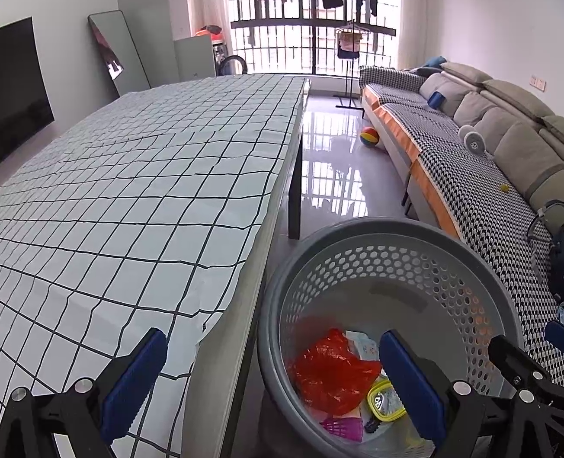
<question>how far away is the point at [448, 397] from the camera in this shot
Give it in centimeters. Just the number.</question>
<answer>5.7</answer>
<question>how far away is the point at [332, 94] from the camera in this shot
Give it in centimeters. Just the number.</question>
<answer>338.6</answer>
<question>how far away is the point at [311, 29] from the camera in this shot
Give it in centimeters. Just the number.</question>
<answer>292.7</answer>
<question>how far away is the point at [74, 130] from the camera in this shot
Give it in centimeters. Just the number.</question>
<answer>64.0</answer>
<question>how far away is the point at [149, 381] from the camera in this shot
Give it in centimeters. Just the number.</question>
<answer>7.9</answer>
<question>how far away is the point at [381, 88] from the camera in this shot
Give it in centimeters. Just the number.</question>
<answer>206.3</answer>
